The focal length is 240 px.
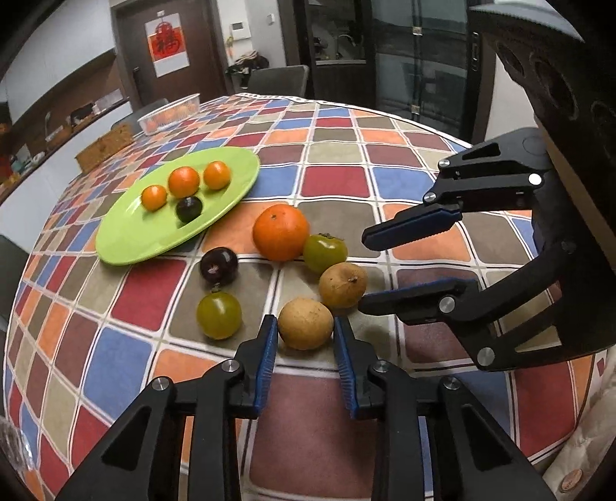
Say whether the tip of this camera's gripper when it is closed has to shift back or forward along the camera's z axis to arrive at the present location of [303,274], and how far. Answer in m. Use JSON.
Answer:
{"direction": "forward", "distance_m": 0.029}

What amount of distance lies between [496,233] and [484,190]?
0.401 ft

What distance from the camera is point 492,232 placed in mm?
168

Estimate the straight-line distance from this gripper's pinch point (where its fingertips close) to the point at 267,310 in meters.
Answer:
0.028

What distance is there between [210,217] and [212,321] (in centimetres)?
9.8

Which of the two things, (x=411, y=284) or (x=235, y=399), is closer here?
(x=235, y=399)

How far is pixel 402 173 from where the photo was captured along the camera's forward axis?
0.779 ft

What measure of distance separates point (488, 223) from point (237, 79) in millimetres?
2379

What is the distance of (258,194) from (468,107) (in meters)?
1.221

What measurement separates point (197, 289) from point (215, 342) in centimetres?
4.7

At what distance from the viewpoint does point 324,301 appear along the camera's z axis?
132mm

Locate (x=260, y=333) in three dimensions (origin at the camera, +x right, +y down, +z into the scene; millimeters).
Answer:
(-20, 32, 102)

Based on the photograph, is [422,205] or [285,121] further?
[285,121]

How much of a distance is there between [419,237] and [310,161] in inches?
7.65

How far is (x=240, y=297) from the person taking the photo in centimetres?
15.2

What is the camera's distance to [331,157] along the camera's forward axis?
27.2 centimetres

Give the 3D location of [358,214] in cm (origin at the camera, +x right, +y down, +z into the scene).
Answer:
(4.5, -4.1, 19.6)

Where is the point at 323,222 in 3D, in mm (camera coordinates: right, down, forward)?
(15, -32, 192)

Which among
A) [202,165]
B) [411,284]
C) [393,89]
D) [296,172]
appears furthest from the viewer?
[393,89]

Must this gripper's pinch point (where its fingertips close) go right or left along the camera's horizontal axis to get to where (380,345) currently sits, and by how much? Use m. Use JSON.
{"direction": "right", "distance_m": 0.042}

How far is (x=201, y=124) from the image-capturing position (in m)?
0.523

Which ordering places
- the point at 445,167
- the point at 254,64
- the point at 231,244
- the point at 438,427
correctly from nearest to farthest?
the point at 438,427 < the point at 445,167 < the point at 231,244 < the point at 254,64

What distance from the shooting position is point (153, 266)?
18.1 cm

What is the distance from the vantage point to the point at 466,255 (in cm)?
15.5

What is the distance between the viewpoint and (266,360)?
3.37 inches

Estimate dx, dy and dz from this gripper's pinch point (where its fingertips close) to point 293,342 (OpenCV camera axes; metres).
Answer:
(-0.006, 0.006, -0.016)
